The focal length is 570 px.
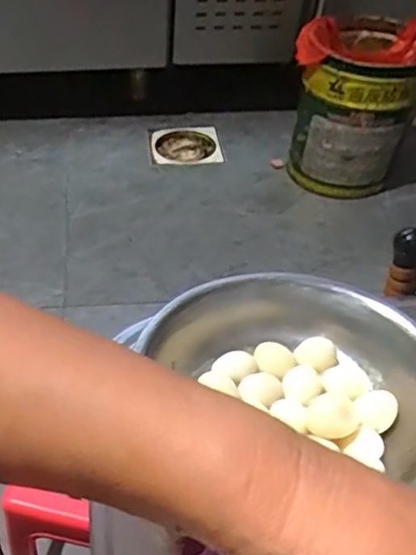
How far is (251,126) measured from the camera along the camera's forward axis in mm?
1820

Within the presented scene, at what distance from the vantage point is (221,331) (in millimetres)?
389

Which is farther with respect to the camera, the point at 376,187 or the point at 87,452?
the point at 376,187

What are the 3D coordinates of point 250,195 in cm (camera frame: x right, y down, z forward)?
(10.0, -19.5, 155.2)

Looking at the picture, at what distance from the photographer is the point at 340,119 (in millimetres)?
1450

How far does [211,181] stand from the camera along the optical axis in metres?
1.583

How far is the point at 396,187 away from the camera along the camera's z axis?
161.4 cm

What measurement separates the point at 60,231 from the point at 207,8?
0.688 m

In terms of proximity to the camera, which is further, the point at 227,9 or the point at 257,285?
the point at 227,9

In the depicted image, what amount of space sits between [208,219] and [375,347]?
43.91 inches

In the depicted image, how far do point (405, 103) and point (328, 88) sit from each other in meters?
0.173

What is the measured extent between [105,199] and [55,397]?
141.3cm

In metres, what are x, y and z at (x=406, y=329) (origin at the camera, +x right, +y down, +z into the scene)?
(0.120, 0.035, 0.372)

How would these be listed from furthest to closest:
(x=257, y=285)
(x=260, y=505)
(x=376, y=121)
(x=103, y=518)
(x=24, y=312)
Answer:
(x=376, y=121) > (x=257, y=285) > (x=103, y=518) > (x=24, y=312) > (x=260, y=505)

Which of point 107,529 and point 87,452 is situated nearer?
point 87,452

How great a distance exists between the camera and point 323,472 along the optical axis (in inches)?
5.62

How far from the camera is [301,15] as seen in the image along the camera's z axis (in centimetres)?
170.2

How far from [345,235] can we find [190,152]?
0.521 meters

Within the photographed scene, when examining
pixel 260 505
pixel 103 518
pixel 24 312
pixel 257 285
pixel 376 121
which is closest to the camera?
pixel 260 505

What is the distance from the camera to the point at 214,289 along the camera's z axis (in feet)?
1.276

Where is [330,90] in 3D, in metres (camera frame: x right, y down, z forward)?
(0.258, -0.393, 1.419)

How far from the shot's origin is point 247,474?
13.6 centimetres

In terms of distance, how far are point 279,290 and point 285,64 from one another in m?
1.521
